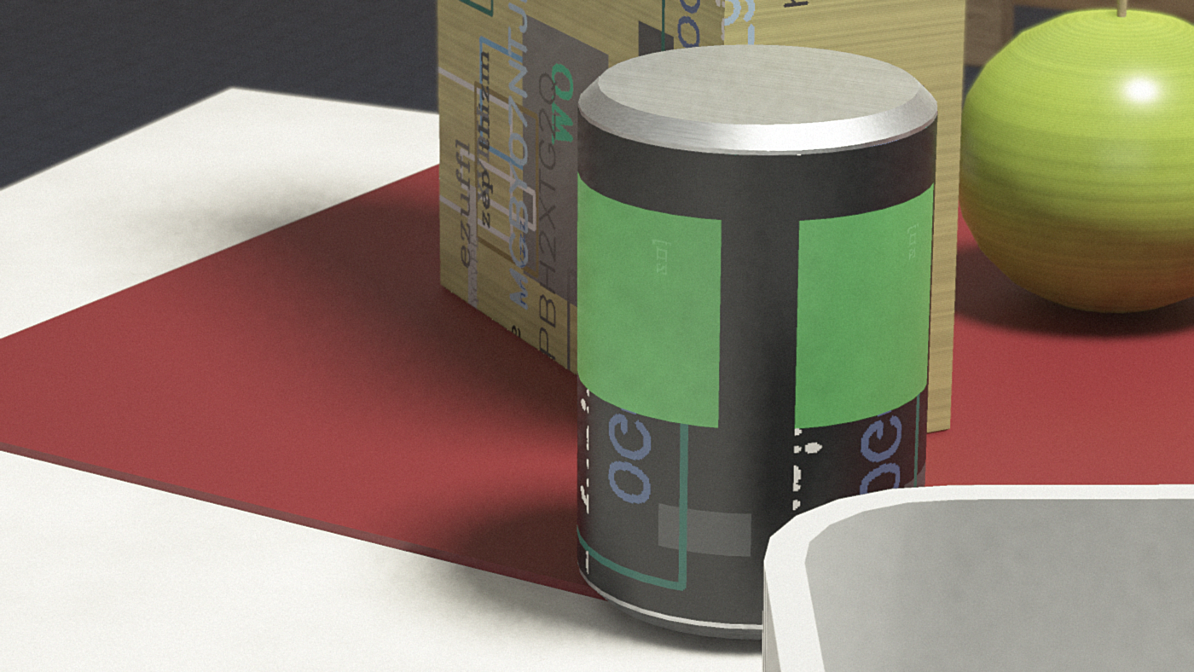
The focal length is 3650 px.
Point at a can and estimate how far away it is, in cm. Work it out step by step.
Location: (744, 314)
Edge pixels: (757, 45), (757, 639)
Apparent size = 639 − 45 = 594 px
Real size ≈ 12.6 cm
Depth = focal length × real size / apparent size = 3650 × 12.6 / 594 = 77.4 cm
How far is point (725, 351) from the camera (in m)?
0.732
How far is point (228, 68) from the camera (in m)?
4.291
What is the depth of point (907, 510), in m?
0.687
